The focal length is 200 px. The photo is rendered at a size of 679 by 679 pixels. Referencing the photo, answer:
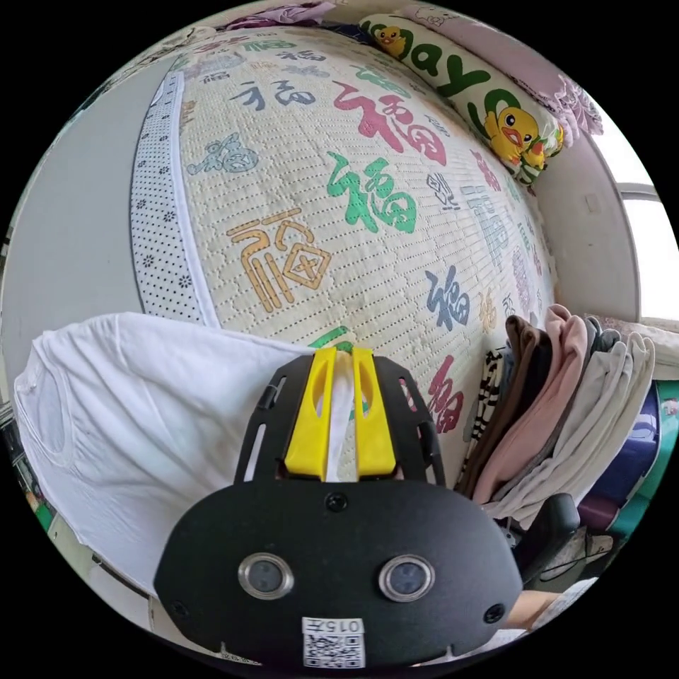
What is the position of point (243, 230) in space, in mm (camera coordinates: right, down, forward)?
(-79, -95, 134)

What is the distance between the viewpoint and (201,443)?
0.13 metres

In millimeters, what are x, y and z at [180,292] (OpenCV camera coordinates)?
(-121, -41, 117)

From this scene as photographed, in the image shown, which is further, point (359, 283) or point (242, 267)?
point (359, 283)

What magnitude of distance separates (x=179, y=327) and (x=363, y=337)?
15.3cm

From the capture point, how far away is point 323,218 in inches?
6.16

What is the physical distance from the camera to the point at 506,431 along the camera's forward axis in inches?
8.70

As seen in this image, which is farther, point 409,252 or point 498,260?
point 498,260

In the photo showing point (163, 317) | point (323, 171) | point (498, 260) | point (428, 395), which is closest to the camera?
point (163, 317)

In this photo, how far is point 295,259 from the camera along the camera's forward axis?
0.15 m

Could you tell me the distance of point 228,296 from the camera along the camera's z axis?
0.443ft

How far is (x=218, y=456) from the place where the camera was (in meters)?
0.14

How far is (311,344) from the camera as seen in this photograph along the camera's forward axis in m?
0.16

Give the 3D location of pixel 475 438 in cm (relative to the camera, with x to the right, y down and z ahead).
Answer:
(23.0, 15.6, 27.2)

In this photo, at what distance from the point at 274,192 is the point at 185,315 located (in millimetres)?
129

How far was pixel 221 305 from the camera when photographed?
13.3 centimetres

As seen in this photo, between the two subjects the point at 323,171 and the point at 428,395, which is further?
the point at 428,395

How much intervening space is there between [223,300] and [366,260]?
12.9 cm

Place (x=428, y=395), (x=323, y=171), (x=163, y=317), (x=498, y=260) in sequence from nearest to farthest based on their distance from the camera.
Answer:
(x=163, y=317) → (x=323, y=171) → (x=428, y=395) → (x=498, y=260)

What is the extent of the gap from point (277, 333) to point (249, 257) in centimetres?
6.5

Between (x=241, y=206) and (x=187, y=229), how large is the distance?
4.9cm

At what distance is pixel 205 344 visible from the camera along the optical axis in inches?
5.00

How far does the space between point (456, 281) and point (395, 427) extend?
0.23 metres
